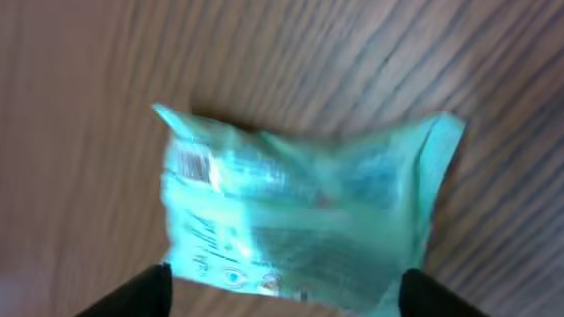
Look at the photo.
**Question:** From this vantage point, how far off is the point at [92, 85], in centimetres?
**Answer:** 20.2 centimetres from the camera.

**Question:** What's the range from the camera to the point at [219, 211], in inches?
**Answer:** It's 5.6 inches away.

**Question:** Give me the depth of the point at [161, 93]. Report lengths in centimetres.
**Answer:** Roughly 17.8 centimetres from the viewpoint.

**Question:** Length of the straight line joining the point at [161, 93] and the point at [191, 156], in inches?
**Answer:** About 2.1 inches apart.

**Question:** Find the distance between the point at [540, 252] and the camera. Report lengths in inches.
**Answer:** Looks like 4.4 inches.

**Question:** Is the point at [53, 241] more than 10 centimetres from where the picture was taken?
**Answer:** yep

